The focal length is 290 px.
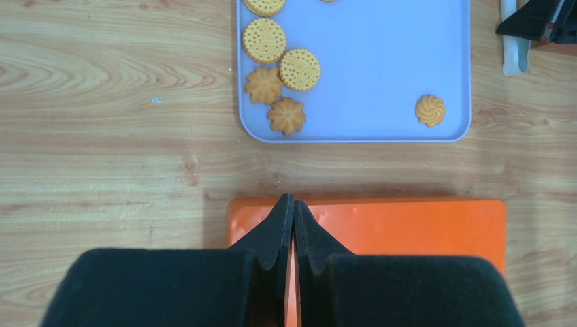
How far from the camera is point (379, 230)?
294 millimetres

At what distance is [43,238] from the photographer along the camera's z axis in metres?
0.275

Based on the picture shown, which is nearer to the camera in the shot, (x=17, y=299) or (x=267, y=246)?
(x=267, y=246)

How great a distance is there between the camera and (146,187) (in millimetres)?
299

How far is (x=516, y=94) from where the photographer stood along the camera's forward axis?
0.431m

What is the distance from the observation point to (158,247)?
0.992 ft

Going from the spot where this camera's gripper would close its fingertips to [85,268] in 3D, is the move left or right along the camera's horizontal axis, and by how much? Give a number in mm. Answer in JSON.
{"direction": "left", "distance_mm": 22}

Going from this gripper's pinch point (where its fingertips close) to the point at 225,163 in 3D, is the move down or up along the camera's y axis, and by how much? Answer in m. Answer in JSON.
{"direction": "up", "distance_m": 0.022}

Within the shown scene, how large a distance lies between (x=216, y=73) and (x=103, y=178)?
15.6 cm

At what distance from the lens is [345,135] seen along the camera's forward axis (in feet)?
1.170

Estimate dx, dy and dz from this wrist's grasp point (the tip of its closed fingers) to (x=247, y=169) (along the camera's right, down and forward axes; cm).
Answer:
(-5.1, -1.5, 17.7)

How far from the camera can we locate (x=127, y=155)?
0.962 ft

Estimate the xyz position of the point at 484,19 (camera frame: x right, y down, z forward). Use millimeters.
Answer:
(271, -209, 412)

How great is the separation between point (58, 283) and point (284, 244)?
30.8cm

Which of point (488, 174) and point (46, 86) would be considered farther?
point (488, 174)

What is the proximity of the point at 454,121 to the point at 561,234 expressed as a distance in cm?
27.1

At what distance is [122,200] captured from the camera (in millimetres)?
293

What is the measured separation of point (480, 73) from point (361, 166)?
0.229 metres

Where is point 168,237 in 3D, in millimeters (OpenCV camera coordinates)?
(-131, 74, 305)

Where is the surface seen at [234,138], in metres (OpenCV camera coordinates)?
(-0.065, -0.030, 0.322)

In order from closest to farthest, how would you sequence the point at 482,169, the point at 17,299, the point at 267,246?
1. the point at 267,246
2. the point at 17,299
3. the point at 482,169

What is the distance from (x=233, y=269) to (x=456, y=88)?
450 mm

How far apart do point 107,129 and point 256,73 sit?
16.2cm

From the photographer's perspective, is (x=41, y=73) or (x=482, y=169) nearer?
(x=41, y=73)

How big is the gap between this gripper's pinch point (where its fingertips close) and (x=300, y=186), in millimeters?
194

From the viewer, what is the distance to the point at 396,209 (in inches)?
11.73

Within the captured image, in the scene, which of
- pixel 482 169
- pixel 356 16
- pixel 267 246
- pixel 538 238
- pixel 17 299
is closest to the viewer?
pixel 267 246
